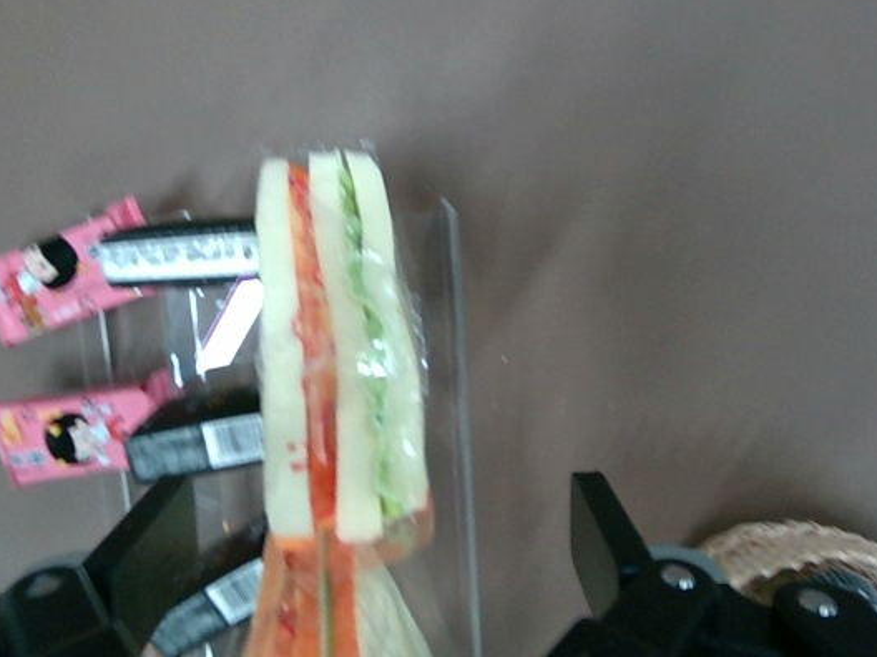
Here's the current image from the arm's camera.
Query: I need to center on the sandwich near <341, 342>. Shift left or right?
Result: Left, I think.
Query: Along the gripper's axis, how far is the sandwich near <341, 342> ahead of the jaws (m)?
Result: Close to 0.061 meters.
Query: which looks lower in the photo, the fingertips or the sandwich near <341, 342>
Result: The fingertips are lower in the photo.
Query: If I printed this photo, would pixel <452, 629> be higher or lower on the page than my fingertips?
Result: In the photo, pixel <452, 629> appears lower than the fingertips.
